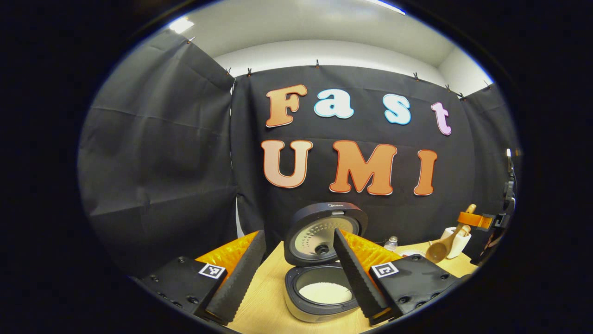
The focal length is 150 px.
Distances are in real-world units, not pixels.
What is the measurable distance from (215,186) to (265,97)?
0.76m

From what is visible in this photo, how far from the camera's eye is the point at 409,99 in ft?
2.14

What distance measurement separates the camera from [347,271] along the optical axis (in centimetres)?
8.9

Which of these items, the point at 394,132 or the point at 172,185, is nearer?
the point at 172,185

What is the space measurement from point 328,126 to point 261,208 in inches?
30.94

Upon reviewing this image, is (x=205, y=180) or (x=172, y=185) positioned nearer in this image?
(x=172, y=185)

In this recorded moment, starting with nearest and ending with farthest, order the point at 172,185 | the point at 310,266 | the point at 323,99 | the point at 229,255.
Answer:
the point at 229,255, the point at 310,266, the point at 172,185, the point at 323,99

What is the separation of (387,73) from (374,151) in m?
0.70

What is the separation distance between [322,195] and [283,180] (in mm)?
254

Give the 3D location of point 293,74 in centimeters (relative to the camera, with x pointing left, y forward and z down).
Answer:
(2.2, 87.5, -77.8)

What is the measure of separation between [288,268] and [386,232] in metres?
0.61

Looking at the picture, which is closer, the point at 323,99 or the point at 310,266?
the point at 310,266

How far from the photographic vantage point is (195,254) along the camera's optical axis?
1.793 feet

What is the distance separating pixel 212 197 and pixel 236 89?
0.95 metres

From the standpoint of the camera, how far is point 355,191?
2.508 feet

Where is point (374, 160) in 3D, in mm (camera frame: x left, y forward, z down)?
(-426, 729, -52)

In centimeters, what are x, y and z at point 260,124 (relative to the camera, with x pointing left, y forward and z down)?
(24.2, 93.5, -34.0)

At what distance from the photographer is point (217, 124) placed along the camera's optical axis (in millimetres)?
843

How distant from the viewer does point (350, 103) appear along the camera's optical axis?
775mm

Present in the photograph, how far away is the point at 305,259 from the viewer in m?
0.36

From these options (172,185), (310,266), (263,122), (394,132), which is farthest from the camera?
(263,122)

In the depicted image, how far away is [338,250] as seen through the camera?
128 millimetres

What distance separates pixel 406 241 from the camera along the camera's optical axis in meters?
0.65
